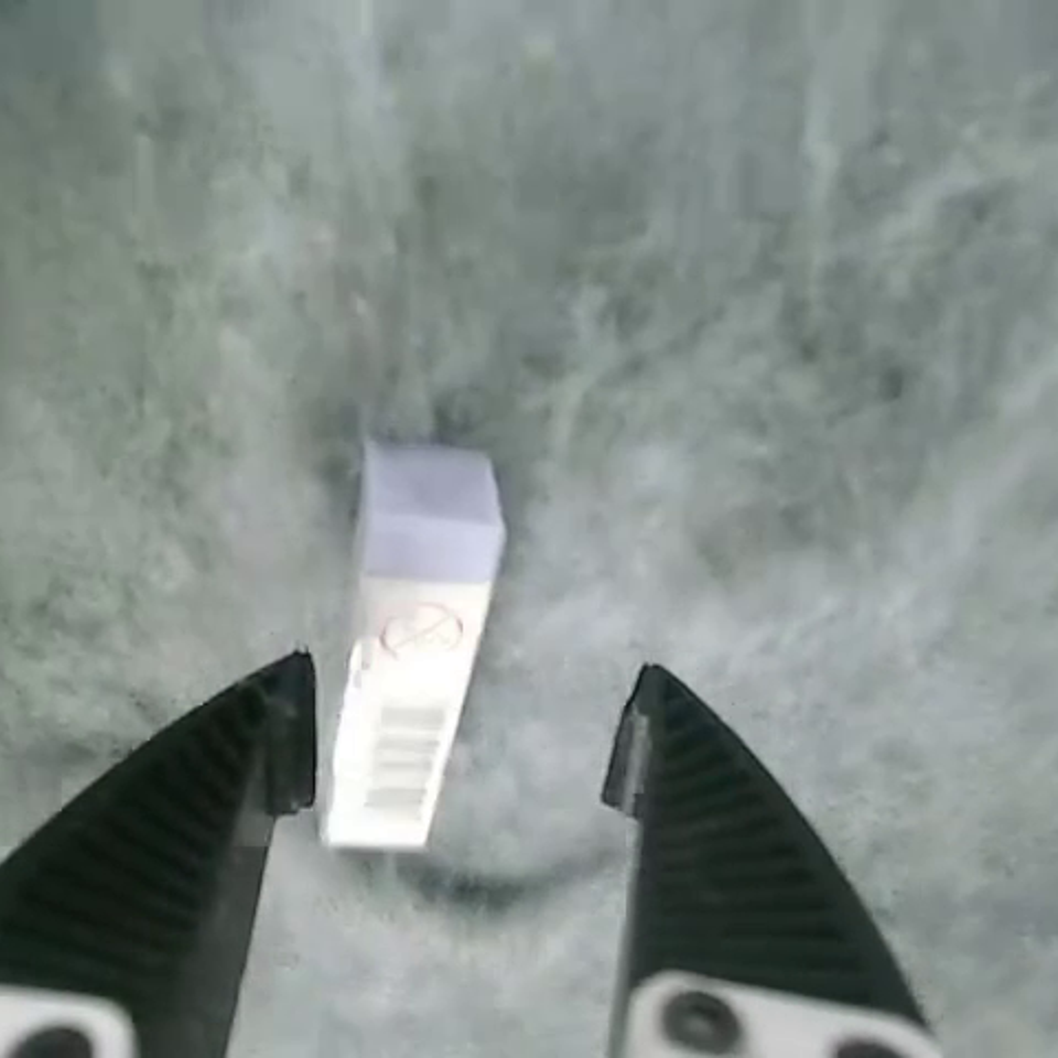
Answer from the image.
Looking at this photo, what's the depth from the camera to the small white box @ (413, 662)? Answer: 0.118 m
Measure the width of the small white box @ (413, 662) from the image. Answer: 0.014 m
